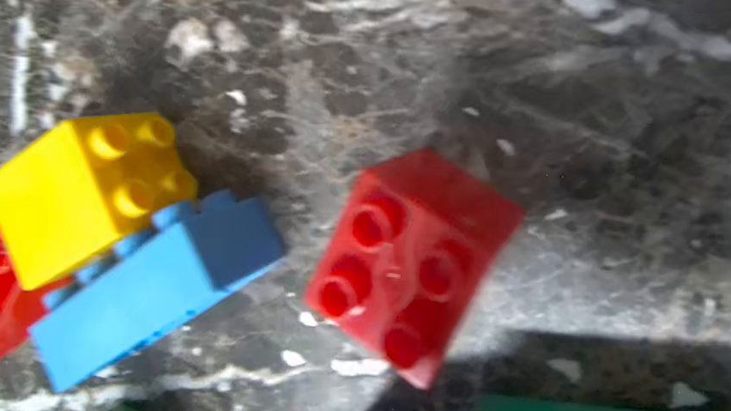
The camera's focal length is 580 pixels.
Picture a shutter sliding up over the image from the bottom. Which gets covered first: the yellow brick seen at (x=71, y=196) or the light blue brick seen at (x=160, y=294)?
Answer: the light blue brick
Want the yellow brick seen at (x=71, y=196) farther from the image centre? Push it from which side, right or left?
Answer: right
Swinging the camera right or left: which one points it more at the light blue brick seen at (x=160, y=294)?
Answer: left
